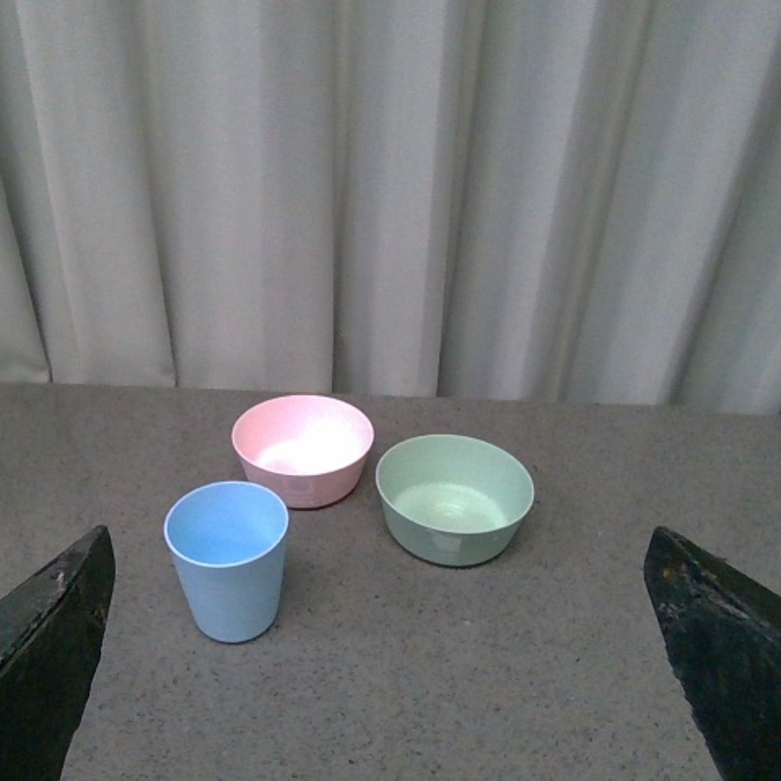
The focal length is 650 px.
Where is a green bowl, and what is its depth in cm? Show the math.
Location: (454, 492)
Edges: (383, 500), (532, 500)
Size in pixels = 532 - 383 = 149 px
Actual size ~ 11.5 cm
Distance from the camera = focal length * actual size / size in pixels = 650 * 11.5 / 149 = 50.2 cm
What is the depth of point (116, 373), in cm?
71.2
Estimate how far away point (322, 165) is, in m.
0.59
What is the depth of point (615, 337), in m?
0.69
